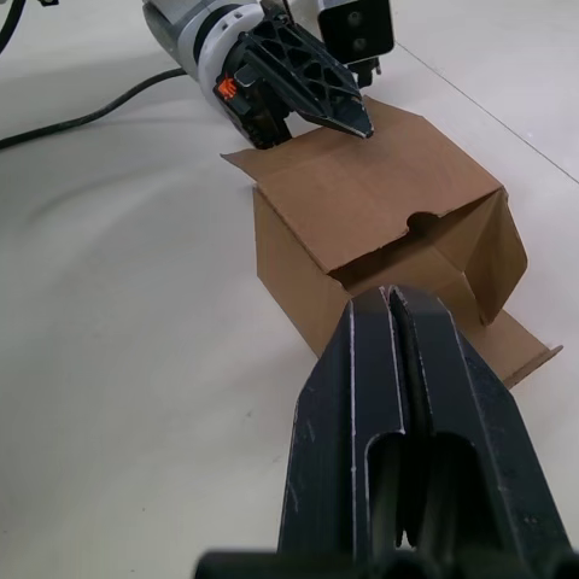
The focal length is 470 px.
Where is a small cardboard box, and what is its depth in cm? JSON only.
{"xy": [393, 208], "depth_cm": 20.7}
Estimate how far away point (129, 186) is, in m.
0.315
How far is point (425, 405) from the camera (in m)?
0.063
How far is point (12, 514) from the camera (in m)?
0.197
